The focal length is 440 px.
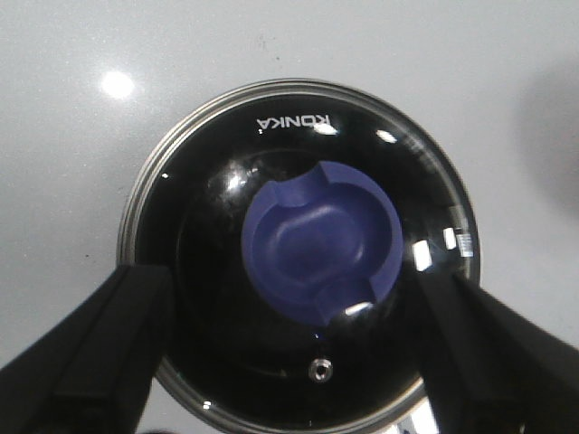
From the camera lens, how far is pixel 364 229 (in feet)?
0.56

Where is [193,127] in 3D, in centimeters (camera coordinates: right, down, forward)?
(-4.7, -3.4, 21.7)

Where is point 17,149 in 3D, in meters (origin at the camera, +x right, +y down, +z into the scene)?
(-0.182, -0.031, 0.298)

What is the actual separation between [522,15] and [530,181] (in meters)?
0.13

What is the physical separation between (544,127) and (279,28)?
21.2 centimetres

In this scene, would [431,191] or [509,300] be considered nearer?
[431,191]

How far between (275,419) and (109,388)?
149 millimetres

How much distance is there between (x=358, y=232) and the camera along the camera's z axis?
0.17 m

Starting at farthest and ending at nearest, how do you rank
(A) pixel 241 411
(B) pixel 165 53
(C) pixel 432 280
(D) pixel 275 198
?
(B) pixel 165 53
(A) pixel 241 411
(D) pixel 275 198
(C) pixel 432 280

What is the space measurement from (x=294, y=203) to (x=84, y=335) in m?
0.10

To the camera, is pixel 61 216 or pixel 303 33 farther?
pixel 303 33

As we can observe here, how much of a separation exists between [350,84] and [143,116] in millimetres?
150

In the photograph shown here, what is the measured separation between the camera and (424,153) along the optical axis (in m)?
0.22

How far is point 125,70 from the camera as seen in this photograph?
1.031 ft

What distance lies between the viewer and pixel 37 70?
1.013 ft

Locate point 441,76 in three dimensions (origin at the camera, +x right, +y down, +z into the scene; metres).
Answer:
(0.113, -0.091, 0.335)

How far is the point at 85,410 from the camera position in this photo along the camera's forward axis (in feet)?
0.23

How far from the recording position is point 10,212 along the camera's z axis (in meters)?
0.29

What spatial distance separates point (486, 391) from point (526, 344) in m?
0.01

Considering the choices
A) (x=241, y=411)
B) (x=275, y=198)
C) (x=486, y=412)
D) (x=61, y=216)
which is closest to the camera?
(x=486, y=412)

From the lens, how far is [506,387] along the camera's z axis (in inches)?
3.00

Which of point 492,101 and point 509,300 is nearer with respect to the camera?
point 509,300

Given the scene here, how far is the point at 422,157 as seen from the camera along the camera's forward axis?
221 millimetres
